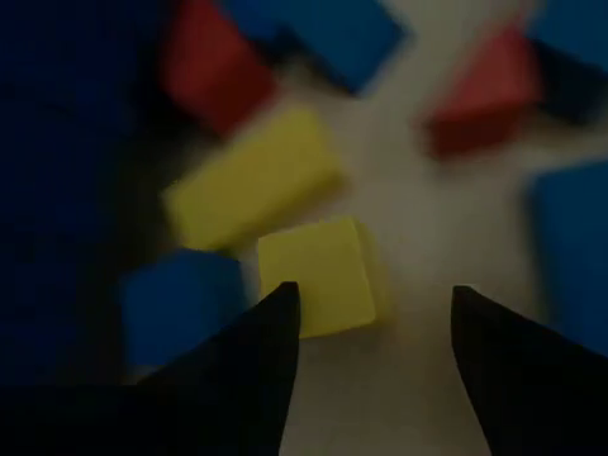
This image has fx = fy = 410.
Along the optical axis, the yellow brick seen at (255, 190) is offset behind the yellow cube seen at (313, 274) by 2.4 centimeters.
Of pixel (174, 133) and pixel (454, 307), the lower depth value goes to pixel (454, 307).
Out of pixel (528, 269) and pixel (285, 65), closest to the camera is pixel (528, 269).
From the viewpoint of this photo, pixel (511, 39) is 9.8 centimeters away.
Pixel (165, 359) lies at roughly 11.7 centimeters from the camera.
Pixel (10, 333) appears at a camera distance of 11.4 centimeters.
